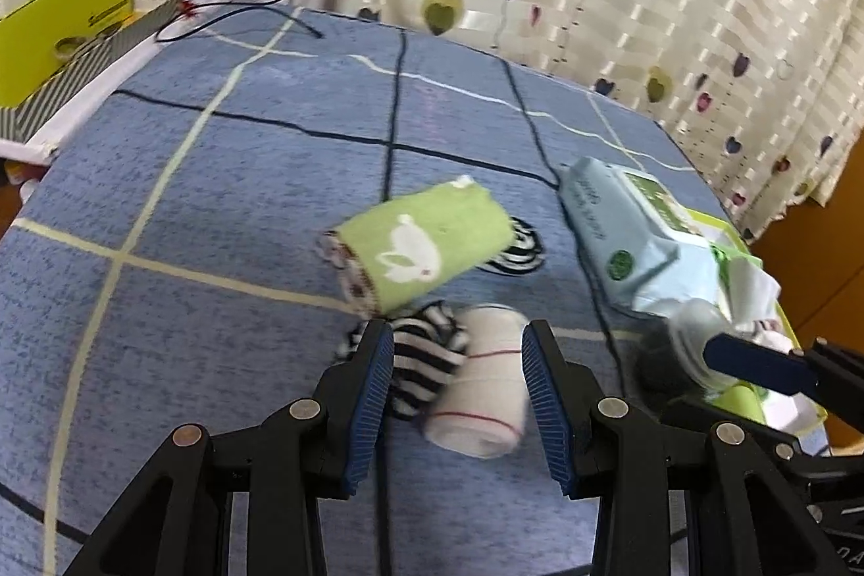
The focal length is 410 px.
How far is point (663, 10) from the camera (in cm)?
60.0
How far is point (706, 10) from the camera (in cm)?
58.3
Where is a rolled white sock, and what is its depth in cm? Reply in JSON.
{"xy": [482, 396], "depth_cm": 16.7}
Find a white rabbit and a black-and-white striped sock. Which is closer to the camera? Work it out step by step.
White rabbit: pixel (424, 251), depth ≈ 22.8 cm
Black-and-white striped sock: pixel (424, 358), depth ≈ 16.7 cm
Depths: 16.7 < 22.8
Answer: black-and-white striped sock
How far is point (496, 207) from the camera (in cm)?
26.1
